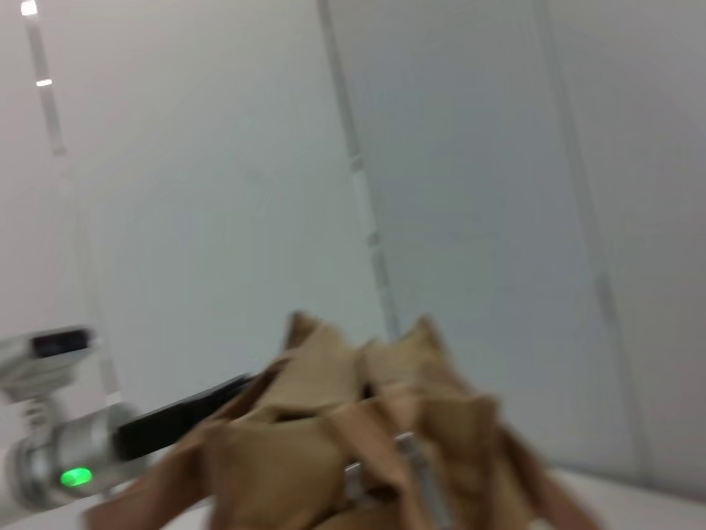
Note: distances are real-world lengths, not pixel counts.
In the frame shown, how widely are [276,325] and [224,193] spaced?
0.194 m

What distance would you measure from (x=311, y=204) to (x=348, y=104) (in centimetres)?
16.1

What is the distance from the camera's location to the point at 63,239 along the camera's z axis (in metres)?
0.812

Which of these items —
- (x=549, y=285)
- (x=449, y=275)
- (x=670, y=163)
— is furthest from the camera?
(x=449, y=275)

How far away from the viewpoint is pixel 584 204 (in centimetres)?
66.3

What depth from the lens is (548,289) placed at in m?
0.718

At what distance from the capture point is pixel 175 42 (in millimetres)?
901

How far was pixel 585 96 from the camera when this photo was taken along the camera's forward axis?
64.2 centimetres

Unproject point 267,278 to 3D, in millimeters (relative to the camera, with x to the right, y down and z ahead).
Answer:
(-129, 17, 928)

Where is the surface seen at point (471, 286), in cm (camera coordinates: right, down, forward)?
(13.7, 2.4, 82.1)

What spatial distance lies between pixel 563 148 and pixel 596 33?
0.361 ft

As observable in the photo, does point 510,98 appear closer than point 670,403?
No

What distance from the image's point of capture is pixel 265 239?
0.933 meters

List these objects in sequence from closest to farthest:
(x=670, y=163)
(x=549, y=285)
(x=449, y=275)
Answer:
(x=670, y=163) < (x=549, y=285) < (x=449, y=275)

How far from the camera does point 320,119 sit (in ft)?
3.252

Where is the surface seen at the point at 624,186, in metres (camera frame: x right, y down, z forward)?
(0.244, -0.074, 0.620)

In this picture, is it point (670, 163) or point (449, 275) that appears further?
point (449, 275)

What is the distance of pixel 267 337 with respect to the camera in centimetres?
92.1

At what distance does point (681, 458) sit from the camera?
61.6 centimetres

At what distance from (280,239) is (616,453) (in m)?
0.509

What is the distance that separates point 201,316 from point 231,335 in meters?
0.047

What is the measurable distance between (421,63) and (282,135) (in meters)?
0.235

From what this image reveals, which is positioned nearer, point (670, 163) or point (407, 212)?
point (670, 163)
